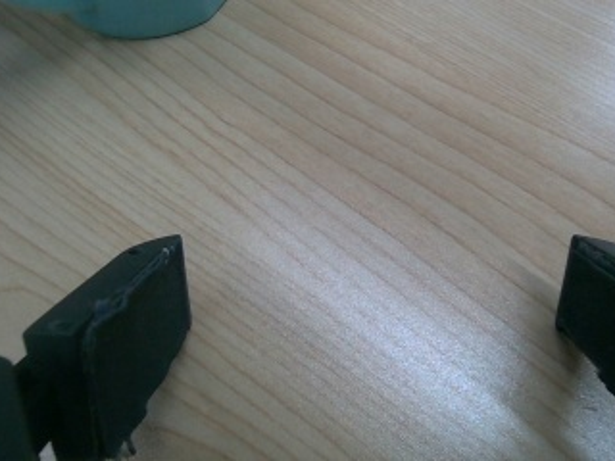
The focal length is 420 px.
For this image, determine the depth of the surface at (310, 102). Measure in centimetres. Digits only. 13.3
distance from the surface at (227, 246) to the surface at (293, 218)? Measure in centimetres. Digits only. 1.9
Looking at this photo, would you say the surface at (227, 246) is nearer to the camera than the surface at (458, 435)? nope
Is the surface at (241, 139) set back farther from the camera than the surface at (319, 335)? yep
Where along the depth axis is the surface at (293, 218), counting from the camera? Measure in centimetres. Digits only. 11.4
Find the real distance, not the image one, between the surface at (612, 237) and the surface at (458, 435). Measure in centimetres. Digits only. 6.7
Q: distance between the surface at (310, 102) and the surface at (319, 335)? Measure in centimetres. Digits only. 7.3
